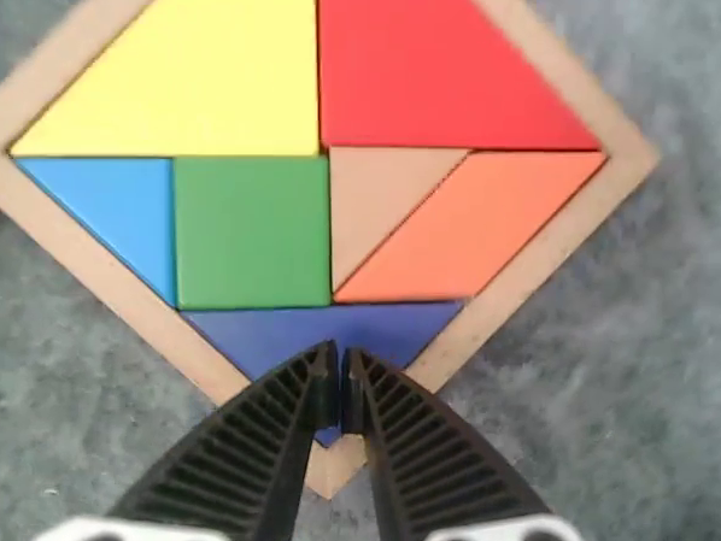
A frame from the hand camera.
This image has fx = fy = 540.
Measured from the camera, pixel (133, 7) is 12.5 centimeters away.
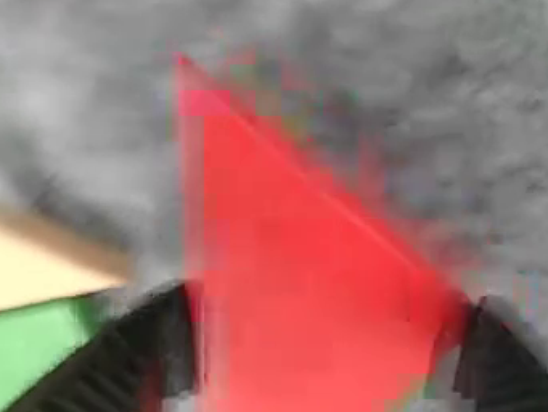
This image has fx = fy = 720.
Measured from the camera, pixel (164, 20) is 11.2 centimeters away.
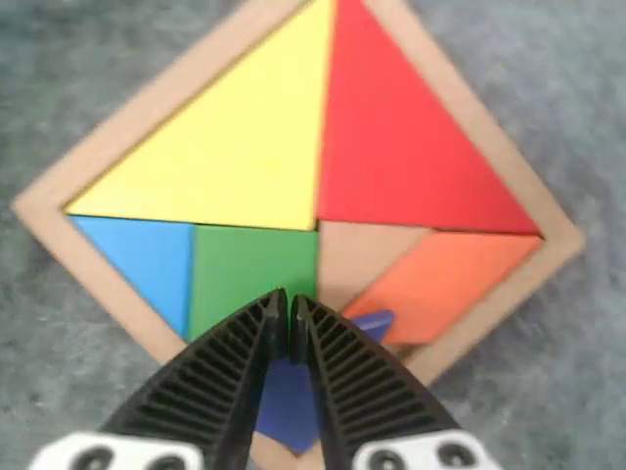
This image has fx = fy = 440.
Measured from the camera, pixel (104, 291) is 12.6 centimeters away.
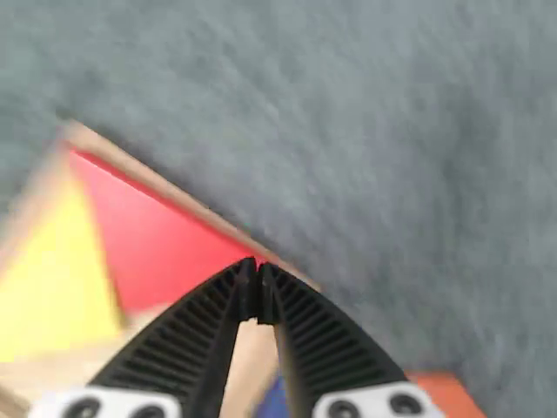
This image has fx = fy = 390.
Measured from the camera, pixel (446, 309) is 19.0 centimeters away.
